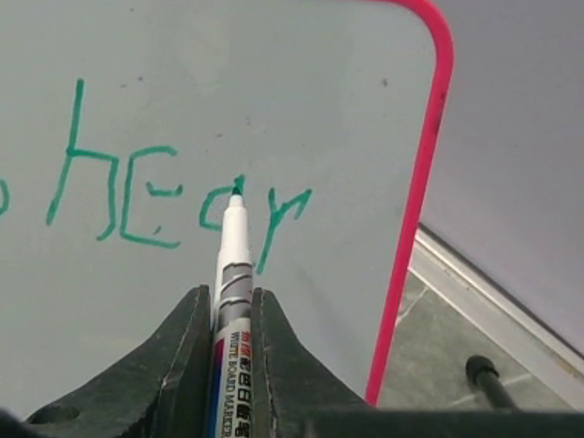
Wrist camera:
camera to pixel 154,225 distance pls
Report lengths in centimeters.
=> 23.5 cm or so.
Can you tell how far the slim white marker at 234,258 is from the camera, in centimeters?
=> 16.1 cm, roughly.
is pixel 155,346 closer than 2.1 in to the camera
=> No
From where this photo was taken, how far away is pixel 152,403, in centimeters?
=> The depth is 8.0 cm.
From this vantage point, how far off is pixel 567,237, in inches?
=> Looks like 16.6 in.
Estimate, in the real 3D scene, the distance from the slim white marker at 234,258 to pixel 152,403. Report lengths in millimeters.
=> Around 82 mm, point to point.
